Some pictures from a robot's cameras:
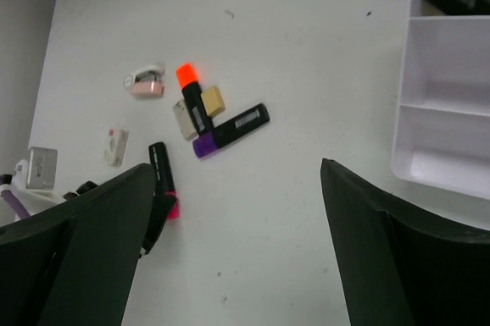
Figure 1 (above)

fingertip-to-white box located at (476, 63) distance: 205 mm
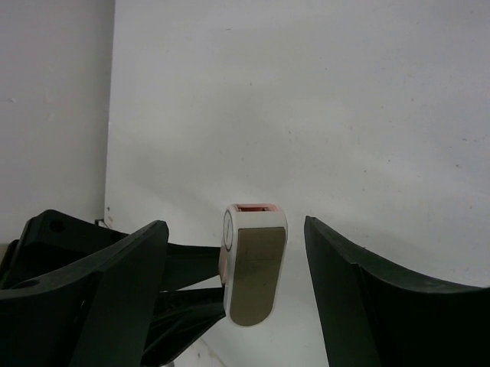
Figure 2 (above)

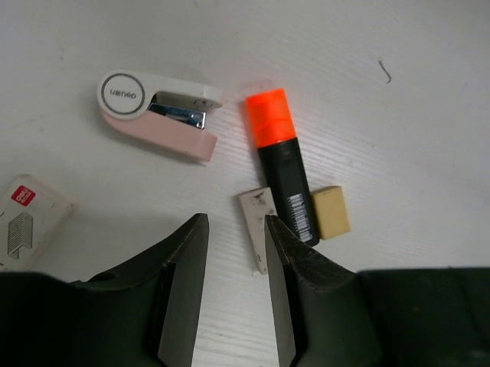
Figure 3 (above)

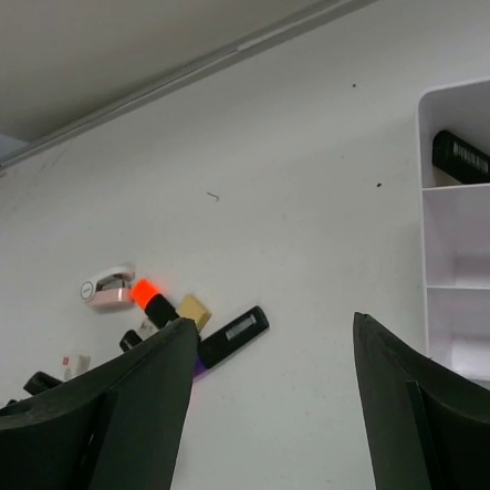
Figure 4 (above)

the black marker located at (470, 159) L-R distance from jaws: 113 mm right
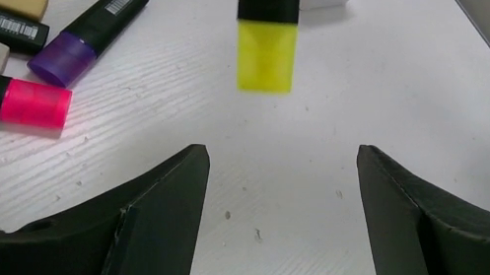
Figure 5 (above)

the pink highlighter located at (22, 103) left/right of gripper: Left
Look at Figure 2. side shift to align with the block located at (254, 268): 9 mm right
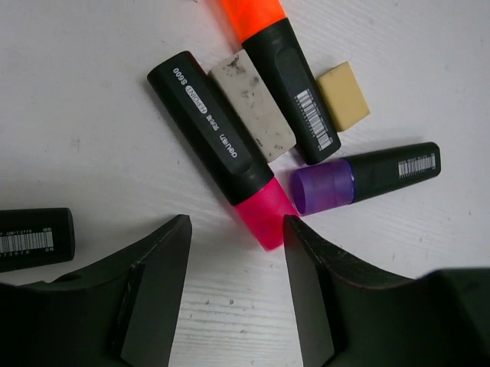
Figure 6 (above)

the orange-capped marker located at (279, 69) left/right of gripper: Right
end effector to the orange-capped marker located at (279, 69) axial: 56 mm
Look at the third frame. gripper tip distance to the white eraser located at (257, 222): 41 mm
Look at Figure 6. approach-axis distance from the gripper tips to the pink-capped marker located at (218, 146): 22 mm
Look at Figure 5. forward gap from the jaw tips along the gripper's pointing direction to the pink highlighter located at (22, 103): 61 mm
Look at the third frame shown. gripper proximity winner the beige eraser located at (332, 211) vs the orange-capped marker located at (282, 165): The orange-capped marker
